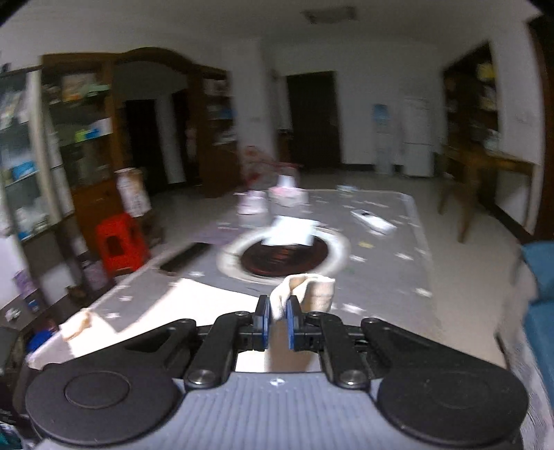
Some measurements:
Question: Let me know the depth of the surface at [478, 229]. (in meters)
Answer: 1.99 m from the camera.

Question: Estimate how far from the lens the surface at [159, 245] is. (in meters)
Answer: Approximately 2.48 m.

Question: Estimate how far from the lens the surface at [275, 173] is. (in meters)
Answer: It's roughly 3.56 m from the lens.

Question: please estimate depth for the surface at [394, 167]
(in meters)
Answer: Depth: 4.35 m.

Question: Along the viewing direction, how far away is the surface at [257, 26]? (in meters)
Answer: It's 3.14 m away.

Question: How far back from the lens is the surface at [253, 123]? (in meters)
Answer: The camera is 4.08 m from the surface at [253, 123].

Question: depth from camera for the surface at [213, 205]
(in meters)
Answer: 3.56 m.

